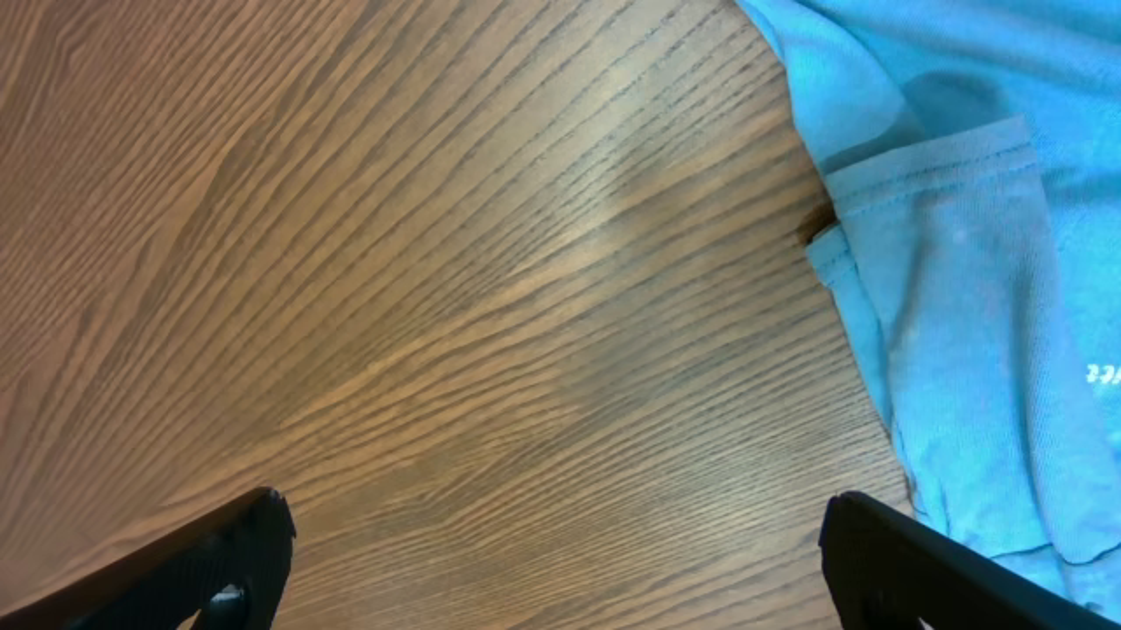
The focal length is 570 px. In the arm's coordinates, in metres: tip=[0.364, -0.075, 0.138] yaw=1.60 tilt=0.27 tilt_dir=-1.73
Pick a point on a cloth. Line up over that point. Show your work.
Cloth: at (955, 95)
Where the gripper would land: (653, 270)
Error right in the picture ~ 0.090 m
Error up in the picture ~ 0.066 m
Picture right, in the arm's axes = (cos(yaw), sin(yaw)) = (cos(1.60), sin(1.60)) = (-0.029, 1.000)
Picture up, in the arm's axes = (-sin(yaw), cos(yaw)) = (-1.000, -0.029)
Move = error right * picture right + error up * picture up = 0.090 * (-0.029, 1.000) + 0.066 * (-1.000, -0.029) = (-0.069, 0.088) m
Goal = tip + move = (0.364, -0.075) + (-0.069, 0.088) = (0.295, 0.013) m
Distance to move = sqrt((-0.069)**2 + 0.088**2) = 0.112 m
Lined up before moving (within 0.02 m)? 0.112 >= 0.02, so no
